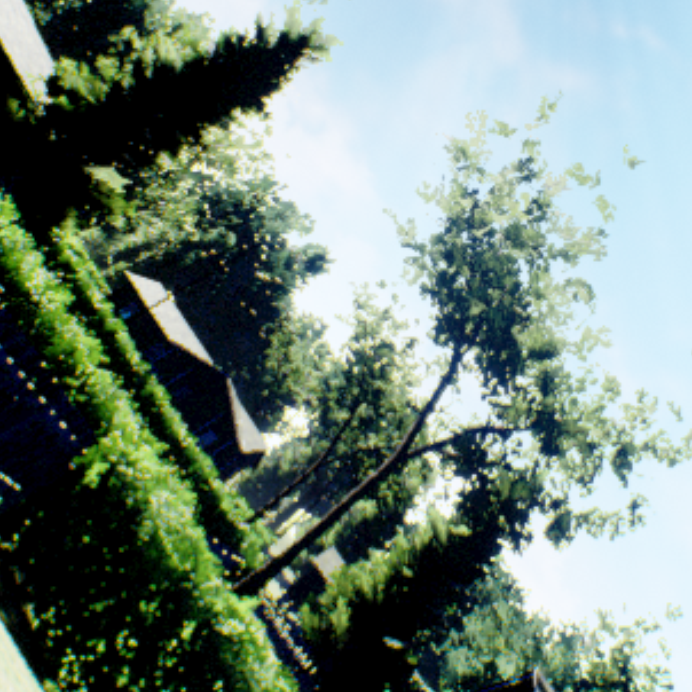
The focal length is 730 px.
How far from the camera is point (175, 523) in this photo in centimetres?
1136

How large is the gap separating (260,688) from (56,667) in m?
2.41

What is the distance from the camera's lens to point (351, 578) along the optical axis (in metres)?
41.5

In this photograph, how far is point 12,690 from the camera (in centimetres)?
626

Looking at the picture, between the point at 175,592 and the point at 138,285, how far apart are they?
229 ft

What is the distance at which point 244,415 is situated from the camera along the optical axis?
258 ft

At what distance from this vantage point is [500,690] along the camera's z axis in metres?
23.9

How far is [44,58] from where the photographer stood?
142ft

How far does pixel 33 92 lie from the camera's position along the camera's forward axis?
38467 millimetres

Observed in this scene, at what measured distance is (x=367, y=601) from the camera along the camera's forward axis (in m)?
40.6

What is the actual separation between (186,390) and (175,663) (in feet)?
244

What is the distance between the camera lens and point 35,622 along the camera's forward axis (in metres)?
11.6

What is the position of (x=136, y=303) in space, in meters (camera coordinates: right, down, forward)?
(-19.78, -5.10, 77.54)

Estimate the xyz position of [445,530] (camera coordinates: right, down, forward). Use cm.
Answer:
(588, 965, 4252)

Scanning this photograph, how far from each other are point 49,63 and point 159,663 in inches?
1669

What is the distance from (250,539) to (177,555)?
1288 inches

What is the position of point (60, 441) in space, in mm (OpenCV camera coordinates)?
(-3401, 1017, 10323)
